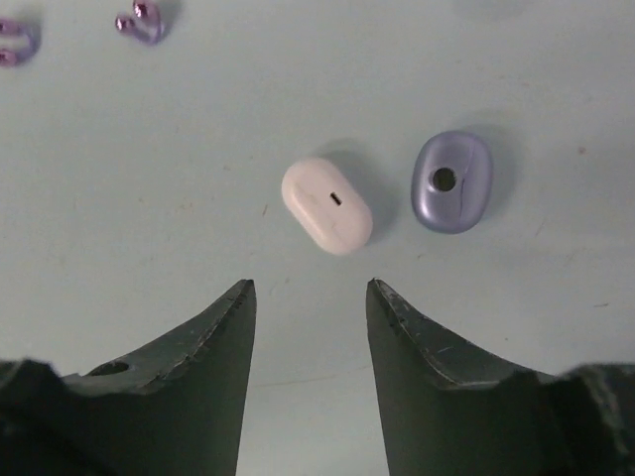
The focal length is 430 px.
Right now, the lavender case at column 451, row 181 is 0.148 m from the gripper tips.
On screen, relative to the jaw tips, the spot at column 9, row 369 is lower.
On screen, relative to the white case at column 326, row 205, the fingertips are lower.
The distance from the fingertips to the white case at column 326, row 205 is 0.119 m.
